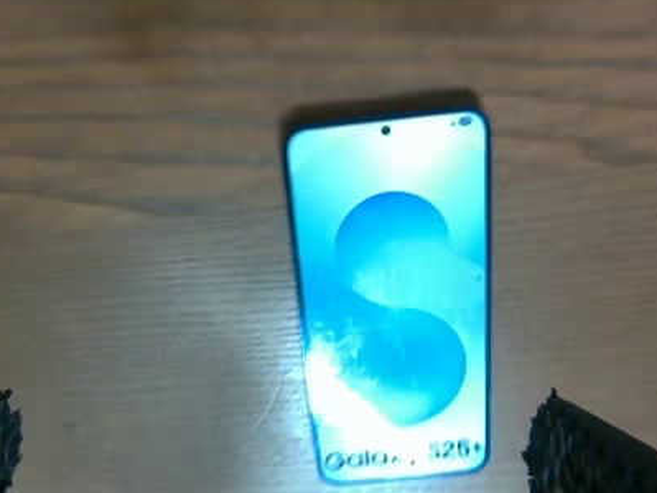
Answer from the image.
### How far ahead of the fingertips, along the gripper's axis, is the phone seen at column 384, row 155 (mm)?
Approximately 118 mm.

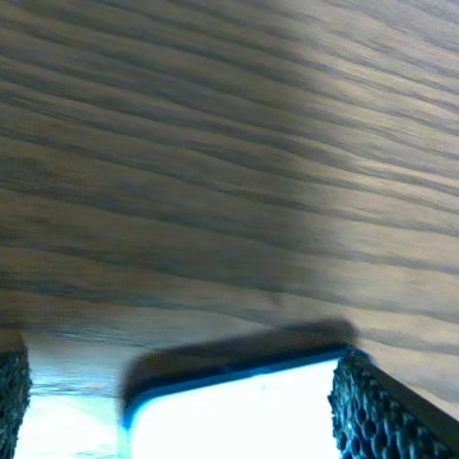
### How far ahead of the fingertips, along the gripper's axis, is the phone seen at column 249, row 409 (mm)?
Approximately 6 mm.

